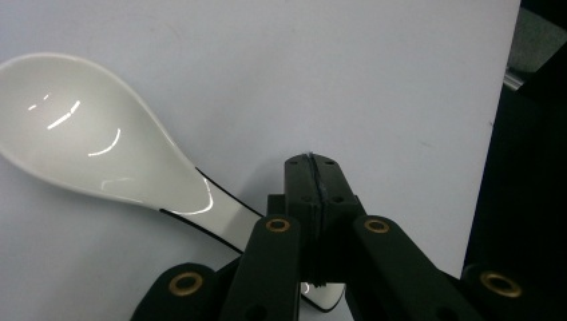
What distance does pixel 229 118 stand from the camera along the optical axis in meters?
0.125

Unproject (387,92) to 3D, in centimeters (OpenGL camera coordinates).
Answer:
(5.3, 3.4, -14.5)

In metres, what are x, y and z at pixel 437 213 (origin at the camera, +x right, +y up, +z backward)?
(0.067, -0.023, -0.124)

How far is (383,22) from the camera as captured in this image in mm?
165

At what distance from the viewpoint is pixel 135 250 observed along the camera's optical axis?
0.100m

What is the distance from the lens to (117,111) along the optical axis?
0.299ft

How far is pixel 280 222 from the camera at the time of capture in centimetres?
7.1

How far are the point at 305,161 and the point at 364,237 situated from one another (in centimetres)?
3.7

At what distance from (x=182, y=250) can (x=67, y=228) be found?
40mm

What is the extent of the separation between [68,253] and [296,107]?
0.102m

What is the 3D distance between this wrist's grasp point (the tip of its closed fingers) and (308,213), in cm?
3.7

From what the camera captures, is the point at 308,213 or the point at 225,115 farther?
the point at 225,115

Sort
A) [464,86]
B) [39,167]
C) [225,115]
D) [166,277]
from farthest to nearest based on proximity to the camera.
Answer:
[464,86]
[225,115]
[39,167]
[166,277]

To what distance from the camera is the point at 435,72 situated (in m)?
0.156

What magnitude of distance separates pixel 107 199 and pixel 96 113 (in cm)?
3.2

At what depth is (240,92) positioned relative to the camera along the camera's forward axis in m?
0.131

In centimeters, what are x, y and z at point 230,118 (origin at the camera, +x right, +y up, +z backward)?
(-2.2, 1.8, -12.5)

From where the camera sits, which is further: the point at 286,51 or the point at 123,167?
the point at 286,51

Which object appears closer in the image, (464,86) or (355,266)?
(355,266)

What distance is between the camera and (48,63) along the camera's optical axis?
8.6 cm

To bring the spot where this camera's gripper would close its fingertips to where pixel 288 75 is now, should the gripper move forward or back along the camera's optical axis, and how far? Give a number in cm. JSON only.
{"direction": "forward", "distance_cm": 2.7}

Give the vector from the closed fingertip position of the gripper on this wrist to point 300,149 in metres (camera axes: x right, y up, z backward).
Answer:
(-0.003, 0.011, -0.013)

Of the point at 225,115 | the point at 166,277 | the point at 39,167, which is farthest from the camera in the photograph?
the point at 225,115

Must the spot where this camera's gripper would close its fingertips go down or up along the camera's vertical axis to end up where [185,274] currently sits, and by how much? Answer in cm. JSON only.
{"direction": "down", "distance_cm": 1.6}

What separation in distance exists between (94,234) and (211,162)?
4.8 centimetres

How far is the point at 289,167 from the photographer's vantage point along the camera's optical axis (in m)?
0.095

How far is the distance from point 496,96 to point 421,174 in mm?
74
